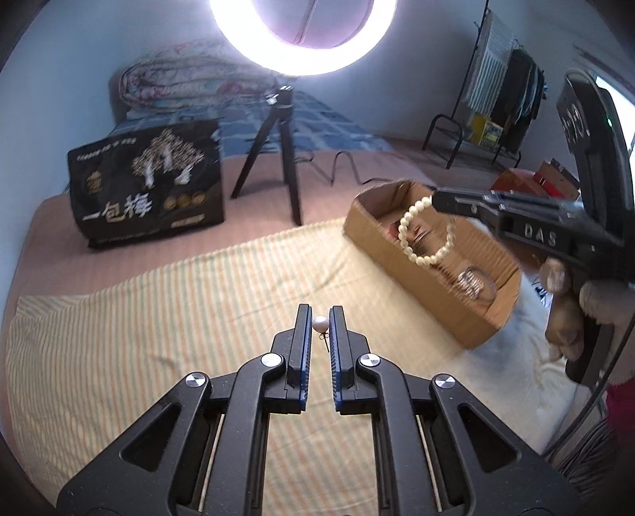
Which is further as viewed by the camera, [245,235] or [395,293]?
[245,235]

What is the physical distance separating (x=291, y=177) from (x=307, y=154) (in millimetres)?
244

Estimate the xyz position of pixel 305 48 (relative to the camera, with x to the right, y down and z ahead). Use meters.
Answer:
(-0.015, -0.247, 0.224)

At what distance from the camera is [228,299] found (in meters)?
0.254

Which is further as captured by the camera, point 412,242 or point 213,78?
point 213,78

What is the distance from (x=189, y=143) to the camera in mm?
265

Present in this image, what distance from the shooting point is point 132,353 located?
0.595ft

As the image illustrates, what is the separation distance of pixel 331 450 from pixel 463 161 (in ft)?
7.974

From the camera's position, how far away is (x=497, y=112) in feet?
5.336

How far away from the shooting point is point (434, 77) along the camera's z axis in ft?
5.075

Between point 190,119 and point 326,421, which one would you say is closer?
point 326,421

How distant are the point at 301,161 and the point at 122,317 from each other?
457 millimetres

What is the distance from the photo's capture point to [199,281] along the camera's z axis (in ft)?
0.861

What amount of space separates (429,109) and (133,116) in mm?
2207

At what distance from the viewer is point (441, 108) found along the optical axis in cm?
181.7

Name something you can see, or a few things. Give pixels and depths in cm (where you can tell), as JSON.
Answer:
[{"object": "black printed bag", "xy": [147, 187], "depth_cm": 25.5}, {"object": "black tripod", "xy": [287, 152], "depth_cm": 32.2}, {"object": "clothes rack", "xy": [500, 99], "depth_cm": 143.0}, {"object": "striped cloth", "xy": [159, 318], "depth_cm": 21.7}, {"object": "cardboard box", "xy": [401, 254]}, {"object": "small pearl earring", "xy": [320, 324]}]

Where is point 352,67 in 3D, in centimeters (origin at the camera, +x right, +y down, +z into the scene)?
(23.9, -127.7, 134.8)

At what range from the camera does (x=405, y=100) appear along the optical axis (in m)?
1.663
